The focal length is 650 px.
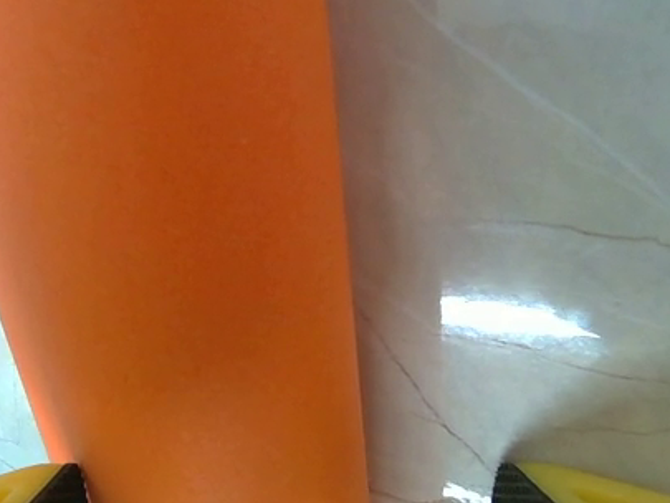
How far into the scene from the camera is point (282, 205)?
0.072 meters

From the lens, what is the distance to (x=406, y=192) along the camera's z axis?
0.079m

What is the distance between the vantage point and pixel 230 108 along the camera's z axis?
2.59 inches

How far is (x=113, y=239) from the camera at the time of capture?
70 millimetres

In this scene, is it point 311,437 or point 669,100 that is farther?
point 311,437

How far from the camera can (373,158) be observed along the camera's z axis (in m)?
0.079

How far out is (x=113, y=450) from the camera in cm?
8.5

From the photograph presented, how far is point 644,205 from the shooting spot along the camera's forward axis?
69mm

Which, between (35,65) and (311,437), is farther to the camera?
(311,437)

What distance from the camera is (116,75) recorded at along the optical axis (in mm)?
63

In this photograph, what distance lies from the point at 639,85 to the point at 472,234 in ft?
0.077

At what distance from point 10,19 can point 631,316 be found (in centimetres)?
7.3

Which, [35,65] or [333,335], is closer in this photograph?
[35,65]

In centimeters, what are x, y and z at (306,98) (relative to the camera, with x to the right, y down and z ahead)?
(-0.3, -1.7, 7.1)

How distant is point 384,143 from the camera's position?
0.254 feet

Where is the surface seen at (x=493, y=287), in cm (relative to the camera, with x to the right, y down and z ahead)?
(1.9, 0.4, 8.1)

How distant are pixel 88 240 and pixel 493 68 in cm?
4.7

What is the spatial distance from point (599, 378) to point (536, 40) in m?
0.041

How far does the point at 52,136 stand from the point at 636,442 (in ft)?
0.254

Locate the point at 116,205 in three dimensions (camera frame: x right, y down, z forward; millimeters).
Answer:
(-24, -5, 68)

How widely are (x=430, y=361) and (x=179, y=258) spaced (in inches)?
1.51
